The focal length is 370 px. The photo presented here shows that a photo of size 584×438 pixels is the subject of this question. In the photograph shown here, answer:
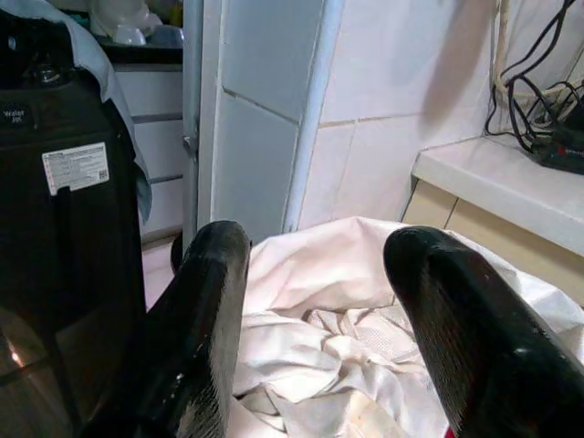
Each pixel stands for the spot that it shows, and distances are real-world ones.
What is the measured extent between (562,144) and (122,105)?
1.899 feet

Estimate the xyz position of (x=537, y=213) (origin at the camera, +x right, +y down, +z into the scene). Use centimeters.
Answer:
(26.9, -0.1, 40.2)

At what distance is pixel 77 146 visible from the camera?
38.0cm

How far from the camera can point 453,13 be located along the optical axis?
0.353 metres

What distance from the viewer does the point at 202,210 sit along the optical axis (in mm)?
466

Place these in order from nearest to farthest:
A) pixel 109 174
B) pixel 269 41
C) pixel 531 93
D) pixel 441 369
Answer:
pixel 441 369, pixel 269 41, pixel 109 174, pixel 531 93

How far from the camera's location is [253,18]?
0.329 metres

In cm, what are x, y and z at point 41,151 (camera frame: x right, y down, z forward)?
(-24.1, -6.0, 35.9)

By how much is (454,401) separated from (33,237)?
1.451 ft

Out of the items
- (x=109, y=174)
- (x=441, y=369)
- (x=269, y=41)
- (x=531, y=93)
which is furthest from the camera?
(x=531, y=93)

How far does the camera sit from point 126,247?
1.613 ft

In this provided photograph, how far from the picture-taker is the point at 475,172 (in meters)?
0.449

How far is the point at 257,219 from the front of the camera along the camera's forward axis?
15.52 inches

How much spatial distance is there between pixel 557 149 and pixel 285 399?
20.29 inches

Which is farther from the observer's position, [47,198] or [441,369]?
[47,198]

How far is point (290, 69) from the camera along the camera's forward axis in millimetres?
312

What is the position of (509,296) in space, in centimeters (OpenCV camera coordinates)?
(4.0, 1.5, 6.6)

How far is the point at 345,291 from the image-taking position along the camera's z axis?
1.309ft

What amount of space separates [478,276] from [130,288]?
1.777ft

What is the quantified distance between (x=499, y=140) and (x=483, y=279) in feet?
1.989

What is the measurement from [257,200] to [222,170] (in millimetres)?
68

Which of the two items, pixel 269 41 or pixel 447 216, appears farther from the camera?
pixel 447 216

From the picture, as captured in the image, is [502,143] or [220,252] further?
[502,143]
